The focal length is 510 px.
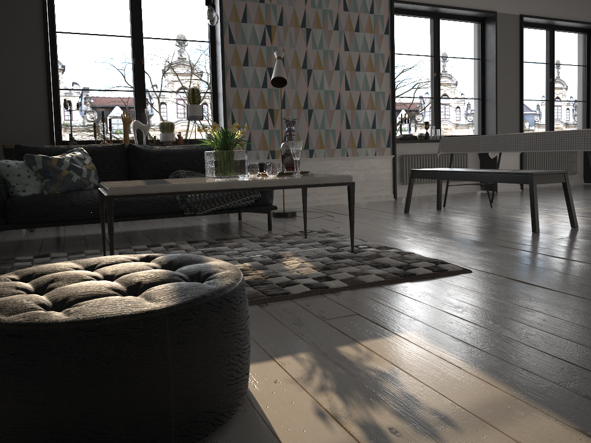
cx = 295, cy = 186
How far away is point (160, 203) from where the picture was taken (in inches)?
154

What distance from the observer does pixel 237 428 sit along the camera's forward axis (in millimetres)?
1219

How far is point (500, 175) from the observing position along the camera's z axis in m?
4.21

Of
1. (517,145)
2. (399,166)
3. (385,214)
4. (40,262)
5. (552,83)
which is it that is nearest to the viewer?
(40,262)

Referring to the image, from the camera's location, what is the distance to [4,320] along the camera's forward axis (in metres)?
1.02

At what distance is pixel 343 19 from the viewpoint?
21.0 ft

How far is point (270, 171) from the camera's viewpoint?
3.33 meters

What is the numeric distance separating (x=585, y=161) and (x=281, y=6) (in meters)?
5.99

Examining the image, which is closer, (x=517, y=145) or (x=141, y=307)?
(x=141, y=307)

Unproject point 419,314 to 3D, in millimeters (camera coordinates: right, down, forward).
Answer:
(491, 508, 2026)

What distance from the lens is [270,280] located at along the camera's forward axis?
2.57m

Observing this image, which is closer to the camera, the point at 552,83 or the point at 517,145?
the point at 517,145

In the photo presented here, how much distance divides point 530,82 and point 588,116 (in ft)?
150

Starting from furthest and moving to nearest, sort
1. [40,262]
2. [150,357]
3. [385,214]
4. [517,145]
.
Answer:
1. [385,214]
2. [517,145]
3. [40,262]
4. [150,357]

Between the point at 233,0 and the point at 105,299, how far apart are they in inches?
208

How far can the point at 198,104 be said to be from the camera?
5660 millimetres

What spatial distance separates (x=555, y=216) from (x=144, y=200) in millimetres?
3707

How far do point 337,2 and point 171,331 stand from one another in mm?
5955

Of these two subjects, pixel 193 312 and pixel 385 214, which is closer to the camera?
pixel 193 312

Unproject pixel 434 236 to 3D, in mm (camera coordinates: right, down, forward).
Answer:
(1053, 376, 3873)

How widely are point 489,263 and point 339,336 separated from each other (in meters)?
1.45

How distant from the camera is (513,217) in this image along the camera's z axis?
4.80m

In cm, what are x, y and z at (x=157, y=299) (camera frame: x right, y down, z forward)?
(-30, 25, 113)
